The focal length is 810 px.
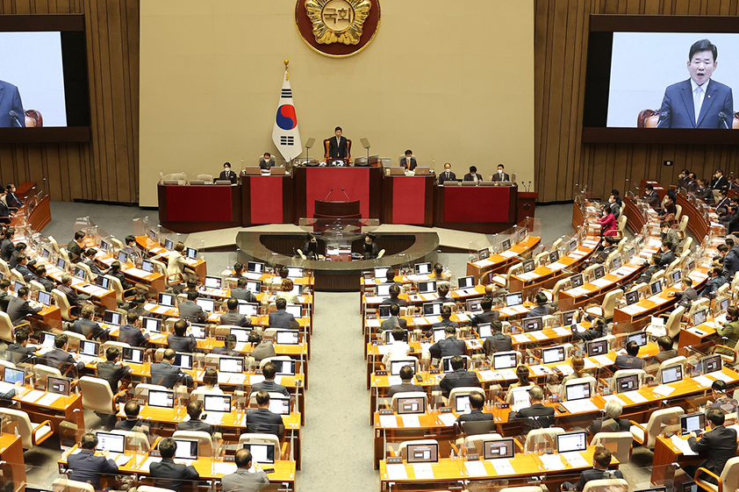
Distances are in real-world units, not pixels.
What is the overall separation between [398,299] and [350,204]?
251 inches

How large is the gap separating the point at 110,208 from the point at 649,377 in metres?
18.0

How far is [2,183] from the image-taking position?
954 inches

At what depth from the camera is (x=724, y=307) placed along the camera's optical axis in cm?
1349

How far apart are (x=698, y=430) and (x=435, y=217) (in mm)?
12687

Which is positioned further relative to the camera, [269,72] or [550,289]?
[269,72]

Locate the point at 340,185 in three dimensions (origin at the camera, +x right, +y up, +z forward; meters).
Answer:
(-0.78, 1.60, 21.21)

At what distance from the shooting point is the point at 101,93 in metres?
23.6

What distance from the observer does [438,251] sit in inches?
762

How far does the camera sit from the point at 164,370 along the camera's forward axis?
10.6m

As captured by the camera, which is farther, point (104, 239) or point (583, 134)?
point (583, 134)

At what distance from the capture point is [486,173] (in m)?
24.0

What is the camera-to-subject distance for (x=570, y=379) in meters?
10.3

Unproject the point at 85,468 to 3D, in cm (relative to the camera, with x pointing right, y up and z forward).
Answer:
(-288, -225, 820)

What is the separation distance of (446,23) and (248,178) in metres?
7.24

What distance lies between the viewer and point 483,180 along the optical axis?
72.2 ft

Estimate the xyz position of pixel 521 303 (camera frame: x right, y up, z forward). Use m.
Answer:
(2.75, -1.02, 14.83)

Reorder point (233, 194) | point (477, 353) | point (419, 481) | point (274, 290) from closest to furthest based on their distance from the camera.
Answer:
point (419, 481) < point (477, 353) < point (274, 290) < point (233, 194)

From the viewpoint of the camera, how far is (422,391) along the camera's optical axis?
1027 centimetres

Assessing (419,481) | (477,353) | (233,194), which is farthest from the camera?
(233,194)

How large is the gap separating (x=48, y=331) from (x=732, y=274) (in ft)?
39.4

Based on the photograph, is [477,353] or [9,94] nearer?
[477,353]

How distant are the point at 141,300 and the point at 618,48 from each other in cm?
1624
